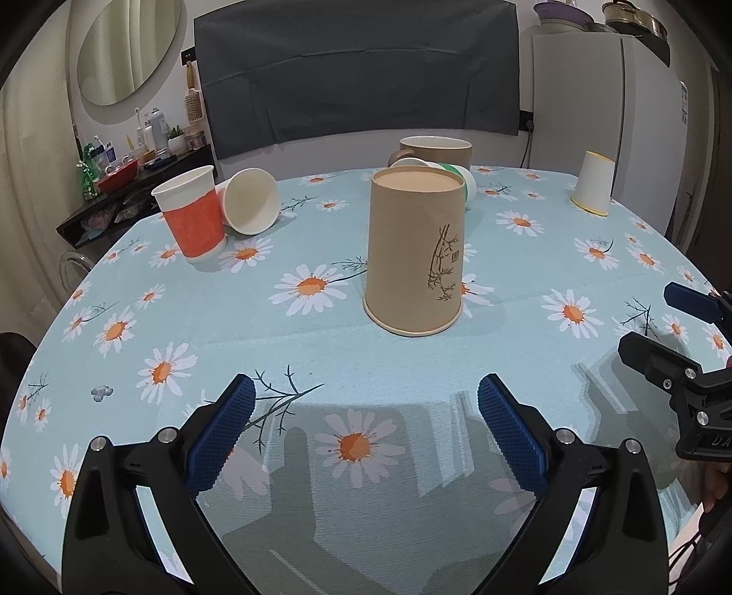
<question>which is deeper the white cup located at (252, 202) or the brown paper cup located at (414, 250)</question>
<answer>The more distant is the white cup.</answer>
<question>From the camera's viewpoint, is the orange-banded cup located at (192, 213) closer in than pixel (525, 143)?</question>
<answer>Yes</answer>
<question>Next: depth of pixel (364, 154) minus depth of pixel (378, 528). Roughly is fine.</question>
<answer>Pixel (364, 154) sits 82cm further back.</answer>
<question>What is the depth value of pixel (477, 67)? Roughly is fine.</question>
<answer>It's roughly 70cm from the lens.</answer>
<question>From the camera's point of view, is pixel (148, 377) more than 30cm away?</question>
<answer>No</answer>
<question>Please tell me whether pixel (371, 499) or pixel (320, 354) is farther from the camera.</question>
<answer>It would be pixel (320, 354).</answer>
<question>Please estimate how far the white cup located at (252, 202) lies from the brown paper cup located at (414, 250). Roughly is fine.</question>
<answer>Around 23cm, point to point.</answer>
